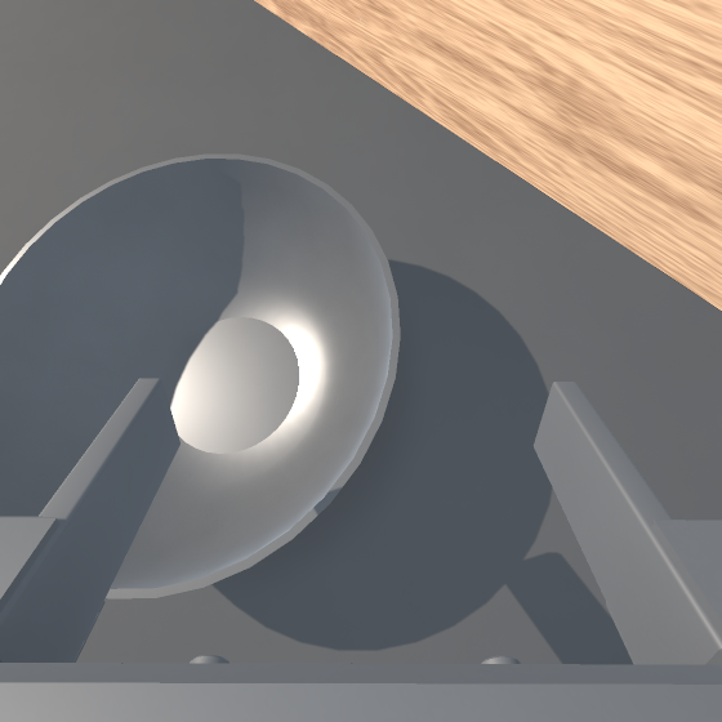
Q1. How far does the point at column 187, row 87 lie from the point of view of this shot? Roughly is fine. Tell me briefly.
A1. About 13 inches from the camera.

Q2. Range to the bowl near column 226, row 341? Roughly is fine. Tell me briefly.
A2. 10 inches or so.

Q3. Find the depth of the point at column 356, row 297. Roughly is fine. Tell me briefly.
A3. I'd estimate 8 inches.

